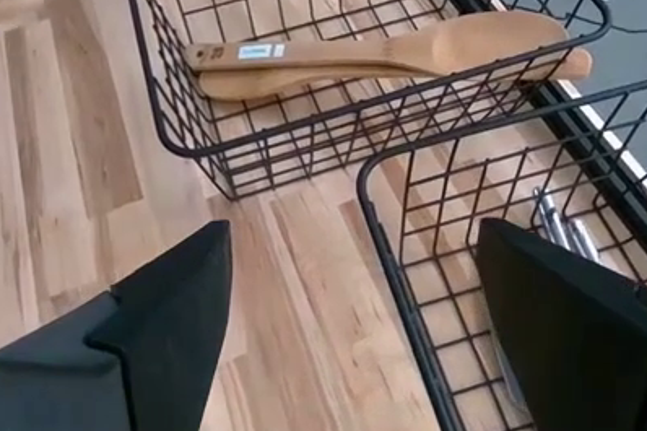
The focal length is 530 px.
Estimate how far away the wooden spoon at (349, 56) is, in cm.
40.5
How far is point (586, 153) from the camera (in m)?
0.394
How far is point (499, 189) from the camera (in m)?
0.396
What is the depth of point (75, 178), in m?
0.413
